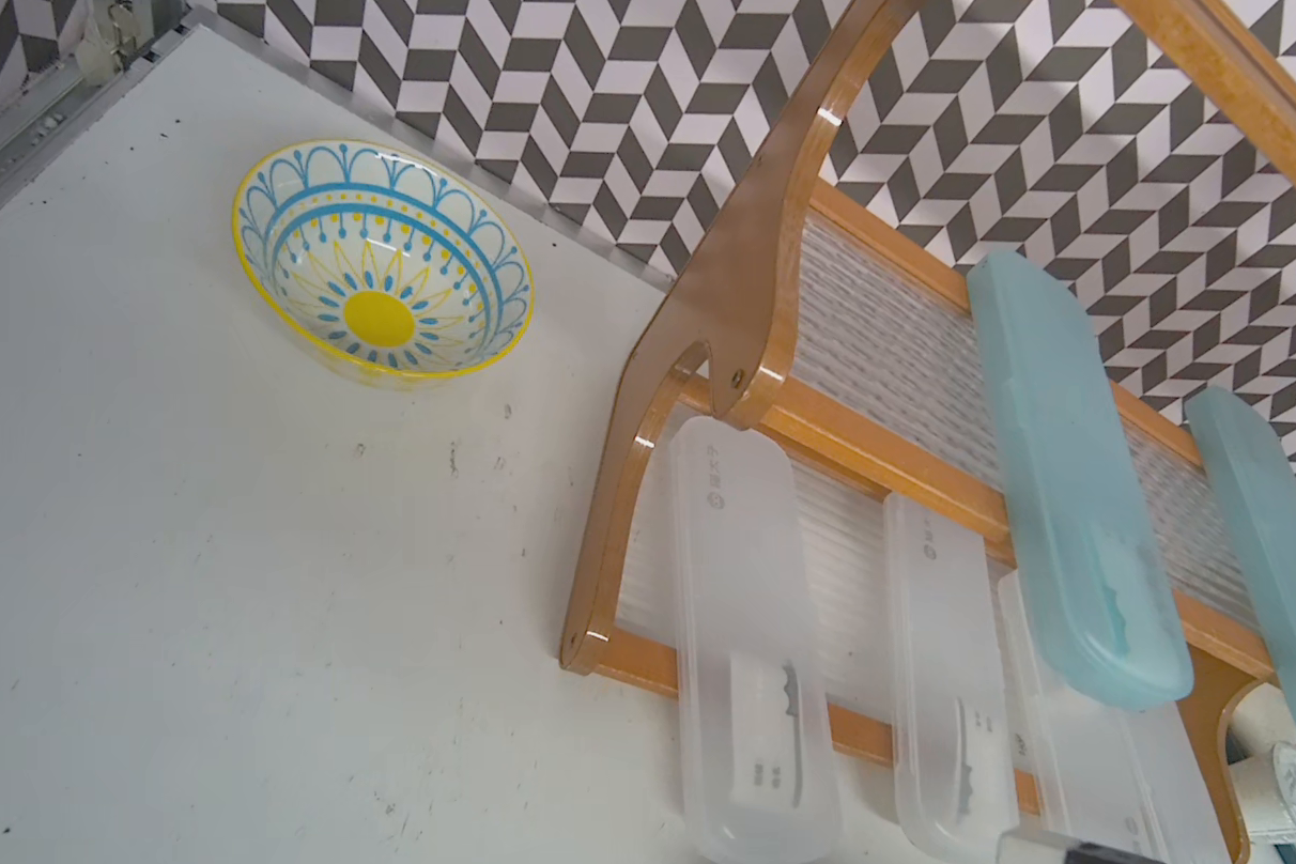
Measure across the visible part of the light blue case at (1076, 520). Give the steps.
True size ≈ 21.5 cm
Opposite edges: (1002, 252), (1128, 708)
Apparent size = √((1128 − 1002)² + (708 − 252)²) = 473 px
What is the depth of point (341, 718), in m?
0.284
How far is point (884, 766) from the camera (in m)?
0.416
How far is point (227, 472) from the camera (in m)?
0.302
